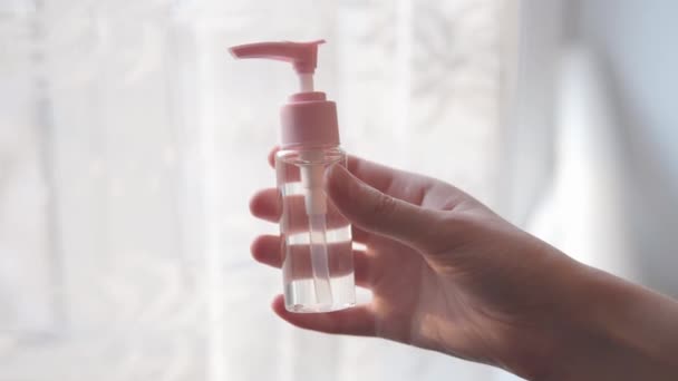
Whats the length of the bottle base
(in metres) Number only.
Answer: 0.034
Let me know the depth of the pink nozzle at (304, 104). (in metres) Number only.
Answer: 0.381
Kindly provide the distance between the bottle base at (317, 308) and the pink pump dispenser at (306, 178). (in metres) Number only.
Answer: 0.065
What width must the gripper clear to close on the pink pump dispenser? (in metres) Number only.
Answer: 0.034
